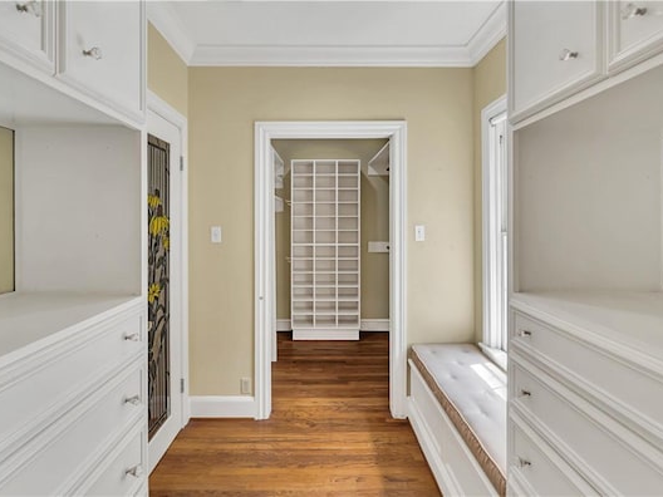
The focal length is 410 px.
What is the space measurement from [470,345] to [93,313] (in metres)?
2.48

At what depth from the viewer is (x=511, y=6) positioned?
1.29 m

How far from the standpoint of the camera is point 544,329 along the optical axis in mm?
1102

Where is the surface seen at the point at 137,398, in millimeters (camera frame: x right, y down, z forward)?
(-675, 522, 1419)

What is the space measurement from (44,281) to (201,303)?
158cm

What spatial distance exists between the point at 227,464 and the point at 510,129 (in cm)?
232

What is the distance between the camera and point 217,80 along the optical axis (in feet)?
9.59

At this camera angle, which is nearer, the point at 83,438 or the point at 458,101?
the point at 83,438

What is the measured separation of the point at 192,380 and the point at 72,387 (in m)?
2.06

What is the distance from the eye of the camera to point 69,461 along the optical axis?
103 cm

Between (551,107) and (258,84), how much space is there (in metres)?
2.30

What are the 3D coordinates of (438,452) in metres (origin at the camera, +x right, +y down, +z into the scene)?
(0.59, 1.12, 2.26)

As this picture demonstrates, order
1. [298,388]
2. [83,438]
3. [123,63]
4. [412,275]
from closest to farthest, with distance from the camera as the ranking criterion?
[83,438], [123,63], [412,275], [298,388]

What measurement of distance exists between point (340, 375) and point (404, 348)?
3.69 ft

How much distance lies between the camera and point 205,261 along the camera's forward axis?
9.67ft

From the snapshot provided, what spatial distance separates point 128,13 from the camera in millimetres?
1355

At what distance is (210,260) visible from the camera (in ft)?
9.68

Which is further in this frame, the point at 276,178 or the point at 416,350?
the point at 276,178

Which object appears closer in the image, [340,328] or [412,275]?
[412,275]

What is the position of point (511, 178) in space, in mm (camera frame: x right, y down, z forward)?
(559, -217, 1277)

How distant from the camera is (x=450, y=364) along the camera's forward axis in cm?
255

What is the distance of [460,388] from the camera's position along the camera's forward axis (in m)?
2.21

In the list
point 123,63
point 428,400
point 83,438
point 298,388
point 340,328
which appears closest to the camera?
point 83,438
